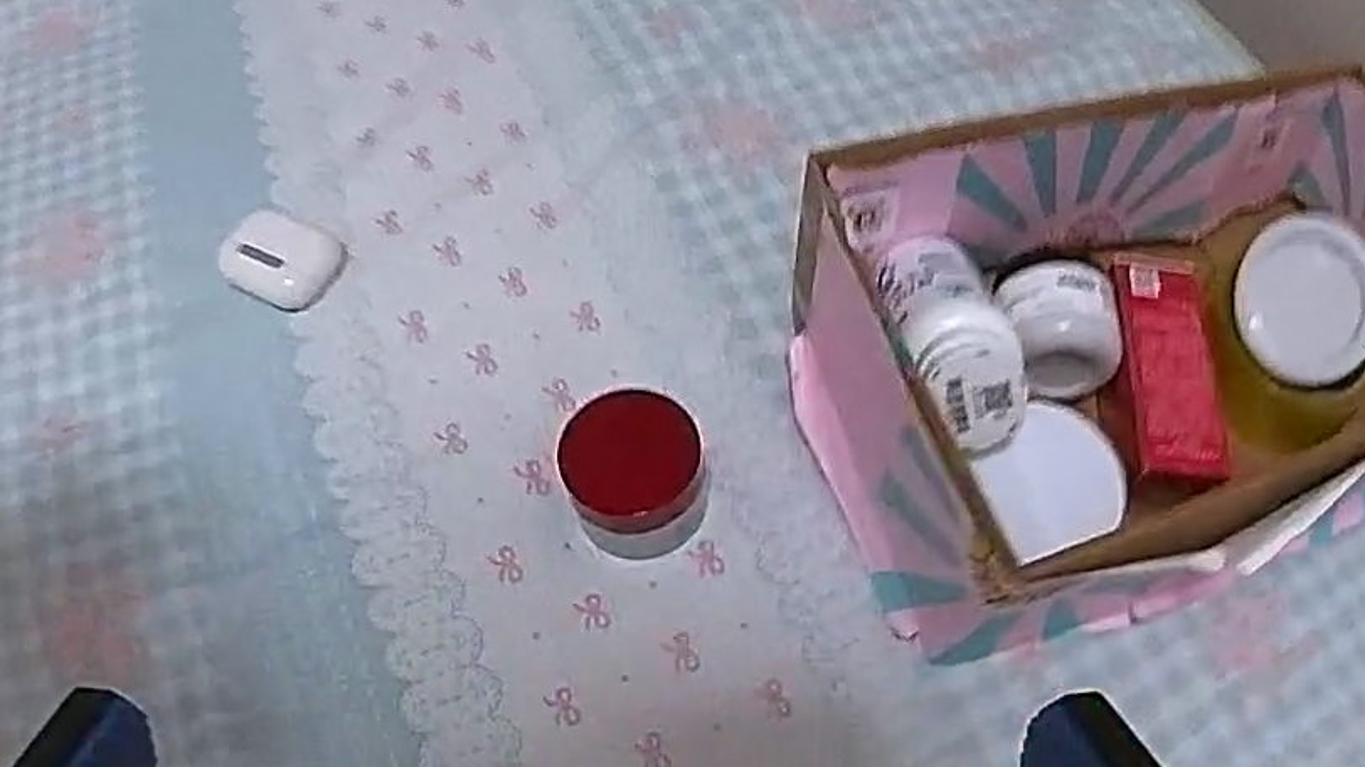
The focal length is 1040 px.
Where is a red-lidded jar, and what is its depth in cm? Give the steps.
Pixel: (630, 470)
Edges: (608, 392), (662, 553)
Size in pixels = √((662 - 608)² + (553 - 392)²) = 170 px
Real size ≈ 6.2 cm
Depth = focal length · real size / size in pixels = 1040 · 6.2 / 170 = 37.9 cm
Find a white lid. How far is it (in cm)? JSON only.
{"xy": [1313, 303], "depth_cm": 34.1}
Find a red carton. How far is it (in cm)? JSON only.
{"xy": [1172, 409], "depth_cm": 35.7}
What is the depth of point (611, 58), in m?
0.527
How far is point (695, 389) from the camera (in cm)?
42.1
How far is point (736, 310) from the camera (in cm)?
44.0
